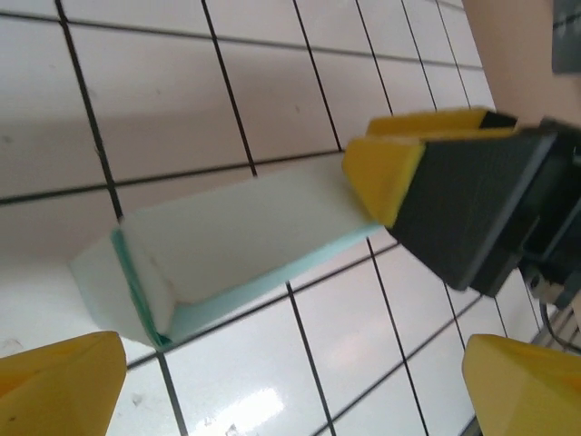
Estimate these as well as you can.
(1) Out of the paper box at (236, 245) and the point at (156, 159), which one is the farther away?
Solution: point at (156, 159)
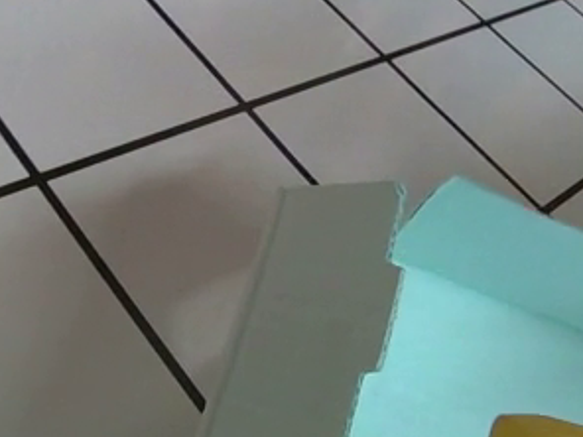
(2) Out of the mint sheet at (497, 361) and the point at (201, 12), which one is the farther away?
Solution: point at (201, 12)
